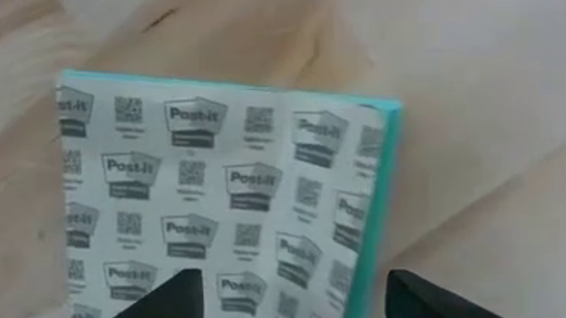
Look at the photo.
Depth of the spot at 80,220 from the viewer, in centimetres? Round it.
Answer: 14 centimetres
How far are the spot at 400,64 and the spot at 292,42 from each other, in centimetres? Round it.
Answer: 3 centimetres
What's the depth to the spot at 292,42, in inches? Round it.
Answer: 5 inches
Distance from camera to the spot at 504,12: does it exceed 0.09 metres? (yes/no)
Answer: Yes
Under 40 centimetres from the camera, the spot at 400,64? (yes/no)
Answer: Yes
